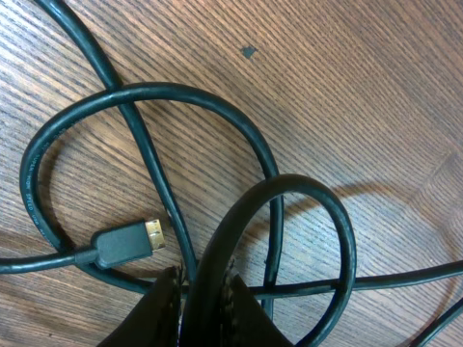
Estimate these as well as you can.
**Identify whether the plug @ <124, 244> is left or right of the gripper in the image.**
Left.

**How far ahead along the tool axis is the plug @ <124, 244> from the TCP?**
0.027 m.

